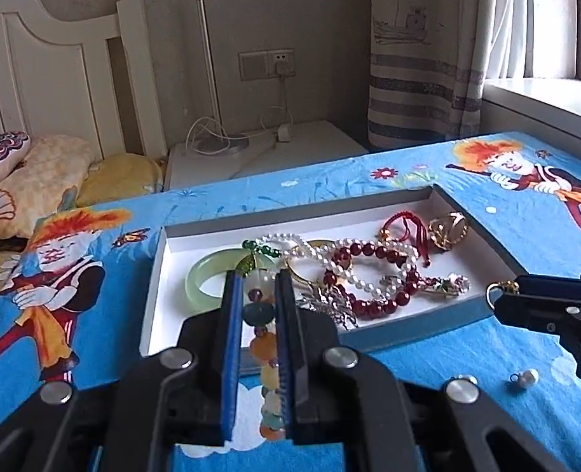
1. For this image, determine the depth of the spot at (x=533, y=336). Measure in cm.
25.4
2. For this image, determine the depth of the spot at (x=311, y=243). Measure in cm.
36.7
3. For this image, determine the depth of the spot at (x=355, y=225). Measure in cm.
40.3
